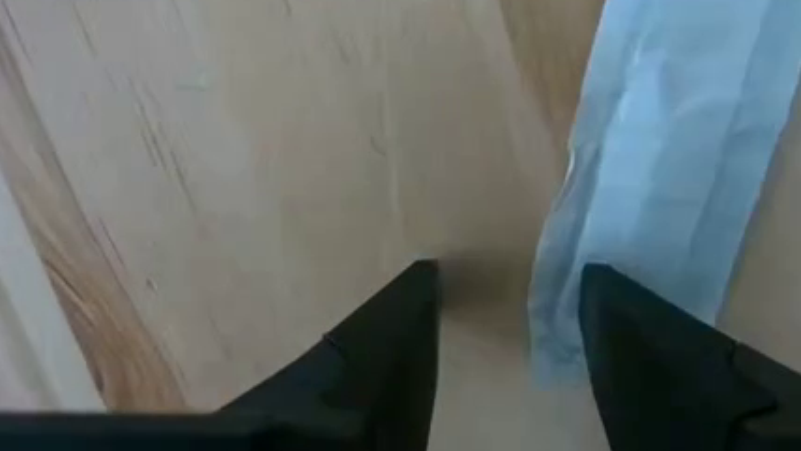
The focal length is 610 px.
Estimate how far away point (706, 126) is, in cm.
10.2
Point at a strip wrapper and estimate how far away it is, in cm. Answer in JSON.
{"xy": [687, 115], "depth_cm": 10.1}
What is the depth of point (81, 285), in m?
0.11
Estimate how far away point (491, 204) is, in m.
0.10
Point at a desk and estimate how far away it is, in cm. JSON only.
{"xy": [199, 96], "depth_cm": 10.1}
